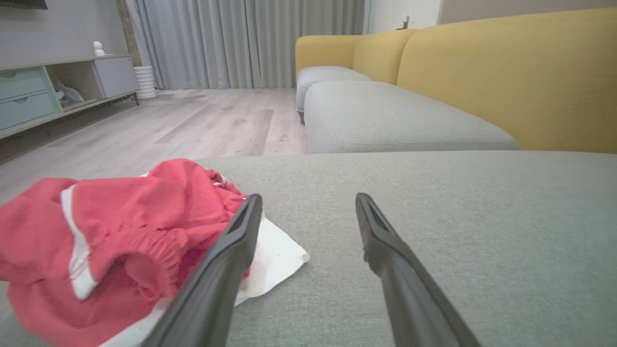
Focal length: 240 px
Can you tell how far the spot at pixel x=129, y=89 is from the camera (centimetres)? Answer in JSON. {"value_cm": 225.1}
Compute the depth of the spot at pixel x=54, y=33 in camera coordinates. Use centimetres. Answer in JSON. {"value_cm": 178.9}
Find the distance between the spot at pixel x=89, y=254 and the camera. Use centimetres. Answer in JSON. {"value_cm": 13.7}
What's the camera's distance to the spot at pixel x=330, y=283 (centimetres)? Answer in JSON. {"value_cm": 19.7}
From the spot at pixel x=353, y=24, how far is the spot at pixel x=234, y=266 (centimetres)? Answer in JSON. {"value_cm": 383.6}
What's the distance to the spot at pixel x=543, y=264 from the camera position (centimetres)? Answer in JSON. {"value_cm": 20.8}
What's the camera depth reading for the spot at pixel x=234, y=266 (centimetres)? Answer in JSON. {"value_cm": 7.4}
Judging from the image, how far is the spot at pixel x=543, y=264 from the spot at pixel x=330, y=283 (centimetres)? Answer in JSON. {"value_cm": 19.9}
